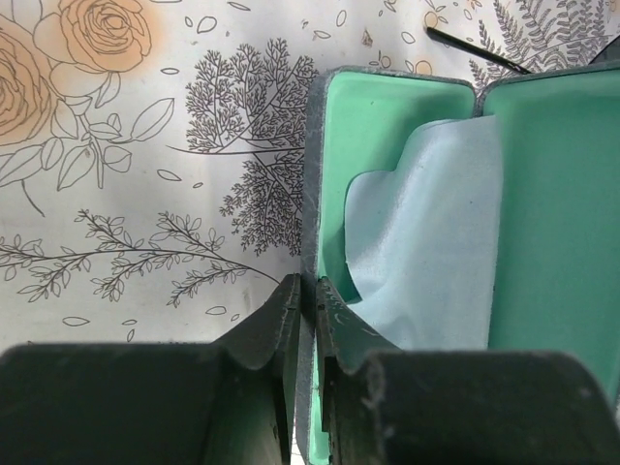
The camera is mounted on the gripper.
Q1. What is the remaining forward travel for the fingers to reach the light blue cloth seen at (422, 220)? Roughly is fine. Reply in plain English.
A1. For the fingertips to be even with the light blue cloth seen at (422, 220), the arm must advance 1 in.

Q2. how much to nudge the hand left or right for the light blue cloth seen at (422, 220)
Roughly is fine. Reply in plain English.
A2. Seen from the wrist camera, the light blue cloth seen at (422, 220) is offset from the fingertips by 2 in right.

